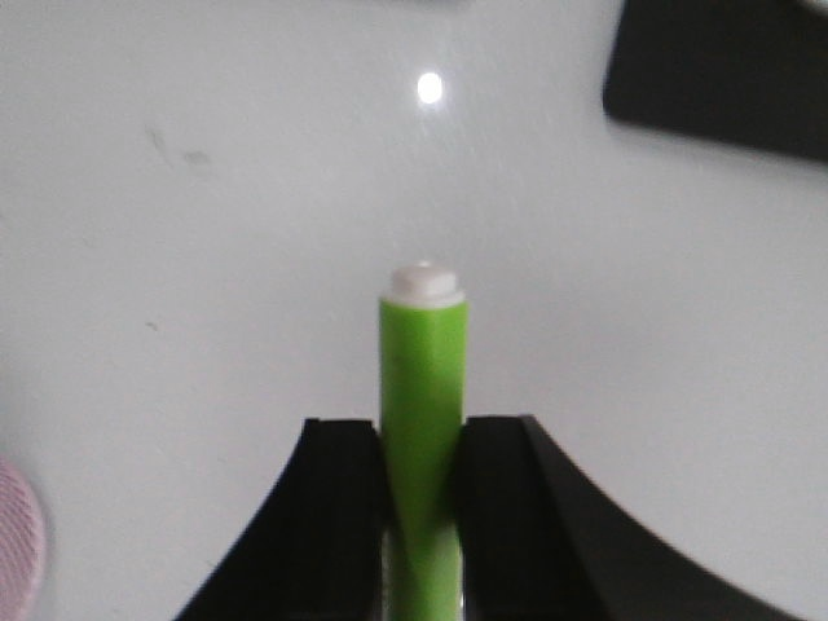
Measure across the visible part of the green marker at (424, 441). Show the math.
Real size ≈ 1.2 cm
Opposite edges: (383, 441), (456, 441)
Size in the image = 456 − 383 = 73 px
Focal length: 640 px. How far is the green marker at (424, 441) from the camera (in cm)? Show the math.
Distance = focal length × real size / size in the image = 640 × 1.2 / 73 = 10.5 cm
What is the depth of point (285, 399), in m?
0.234
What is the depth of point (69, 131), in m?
0.265
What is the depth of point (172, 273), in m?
0.249
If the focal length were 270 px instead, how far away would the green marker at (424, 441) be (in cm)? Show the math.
Distance = focal length × real size / size in the image = 270 × 1.2 / 73 = 4.4 cm
